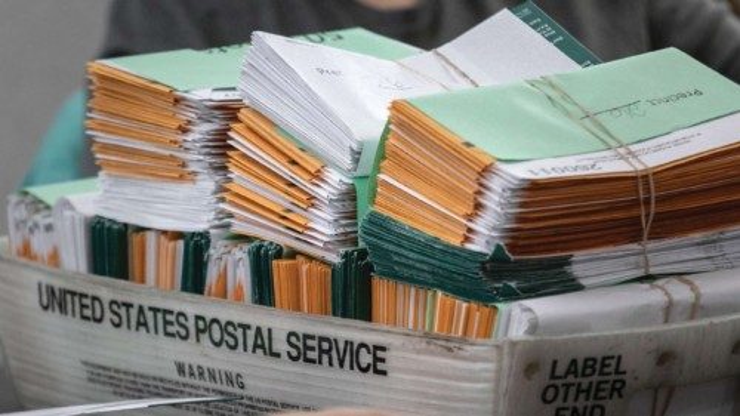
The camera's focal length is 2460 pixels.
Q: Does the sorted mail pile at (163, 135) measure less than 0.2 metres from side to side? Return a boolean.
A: true
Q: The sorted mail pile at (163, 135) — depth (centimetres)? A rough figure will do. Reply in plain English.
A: From the viewpoint of this photo, the sorted mail pile at (163, 135) is 169 centimetres away.
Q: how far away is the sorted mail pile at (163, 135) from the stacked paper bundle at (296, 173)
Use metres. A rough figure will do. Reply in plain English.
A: Straight-line distance, the stacked paper bundle at (296, 173) to the sorted mail pile at (163, 135): 0.13 metres.
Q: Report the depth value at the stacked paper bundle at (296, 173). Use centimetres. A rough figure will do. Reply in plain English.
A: Relative to the camera, the stacked paper bundle at (296, 173) sits at a depth of 161 centimetres.
